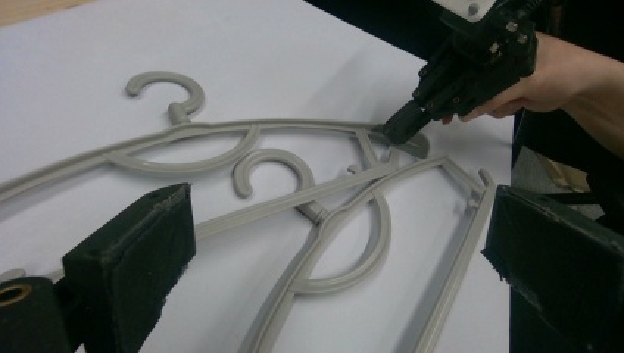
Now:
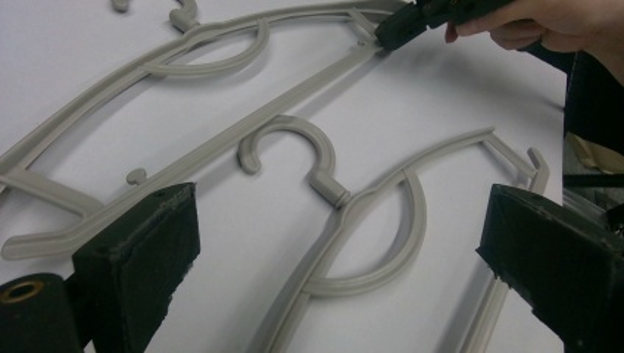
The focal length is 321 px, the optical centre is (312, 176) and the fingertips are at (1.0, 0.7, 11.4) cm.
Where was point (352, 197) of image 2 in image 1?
[328, 214]
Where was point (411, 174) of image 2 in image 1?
[378, 193]
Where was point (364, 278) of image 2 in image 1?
[341, 278]
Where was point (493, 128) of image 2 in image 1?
[448, 154]
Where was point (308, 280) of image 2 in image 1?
[292, 281]
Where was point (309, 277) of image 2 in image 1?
[294, 279]
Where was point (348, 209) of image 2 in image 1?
[325, 223]
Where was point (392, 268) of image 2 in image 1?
[364, 269]
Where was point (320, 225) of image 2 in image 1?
[302, 238]
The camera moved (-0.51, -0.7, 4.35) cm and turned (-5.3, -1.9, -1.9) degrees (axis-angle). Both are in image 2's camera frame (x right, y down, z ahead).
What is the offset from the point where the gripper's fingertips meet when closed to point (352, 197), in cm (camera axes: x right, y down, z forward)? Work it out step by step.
Match in image 1: (328, 214)
Lens distortion: small
Corrected for the turn = (328, 214) rotated by (5.3, 1.9, 1.9) degrees = (338, 185)
Parallax in x = 338 - 352 = -14 px
Pixels from centre = 338 - 312 = 26 px
Depth = (focal length × move right - pixels from centre × move ahead) / parallax = (321 × (-0.51) - 26 × 4.35) / (-14) = (-163.71 - 113.1) / (-14) = -276.81 / (-14) = 19.8 cm
Right of the camera = (x - centre x) × depth / focal length = (352 - 312) × 19.8 / 321 = 2.5 cm
Down from the camera = (y - centre y) × depth / focal length = (197 - 176) × 19.8 / 321 = 1.3 cm
Offset = (right, down, depth) - fingertips = (2.5, 1.3, 19.8) - (1.0, 0.7, 11.4) = (1.5, 0.6, 8.4) cm
If I closed now, would that point be between the fingertips? no
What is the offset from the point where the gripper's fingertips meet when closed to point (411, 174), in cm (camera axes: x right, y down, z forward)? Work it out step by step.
Match in image 1: (378, 193)
Lens distortion: small
Corrected for the turn = (378, 193) rotated by (5.3, 1.9, 1.9) degrees = (389, 166)
Parallax in x = 389 - 411 = -22 px
Pixels from centre = 389 - 312 = 77 px
Depth = (focal length × move right - pixels from centre × move ahead) / parallax = (321 × (-0.51) - 77 × 4.35) / (-22) = (-163.71 - 334.95) / (-22) = -498.66 / (-22) = 22.7 cm
Right of the camera = (x - centre x) × depth / focal length = (411 - 312) × 22.7 / 321 = 7.0 cm
Down from the camera = (y - centre y) × depth / focal length = (174 - 176) × 22.7 / 321 = -0.1 cm
Offset = (right, down, depth) - fingertips = (7.0, -0.1, 22.7) - (1.0, 0.7, 11.4) = (6.0, -0.8, 11.3) cm
If I closed now, would that point be between the fingertips? no
